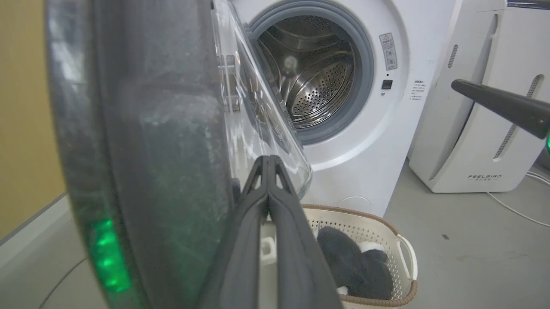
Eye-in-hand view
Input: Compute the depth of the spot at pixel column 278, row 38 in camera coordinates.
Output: 78.3 centimeters
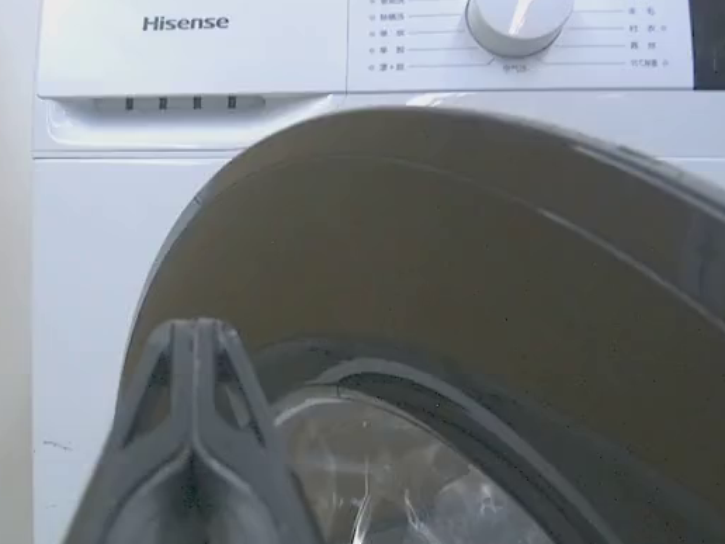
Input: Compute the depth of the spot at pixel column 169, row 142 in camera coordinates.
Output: 43.6 centimeters
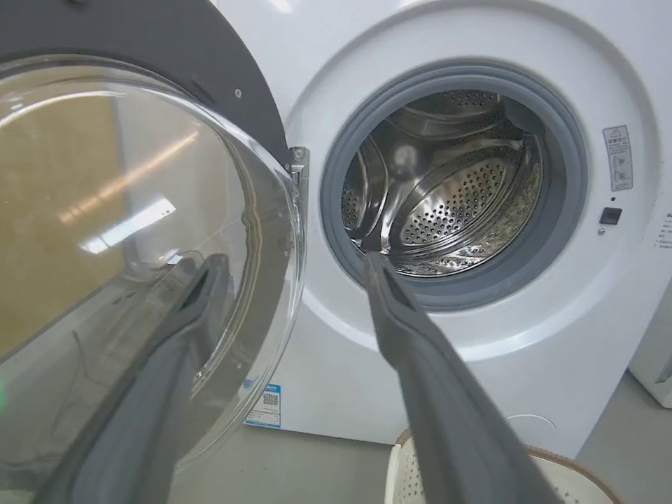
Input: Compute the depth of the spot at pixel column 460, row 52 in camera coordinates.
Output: 39.5 centimeters
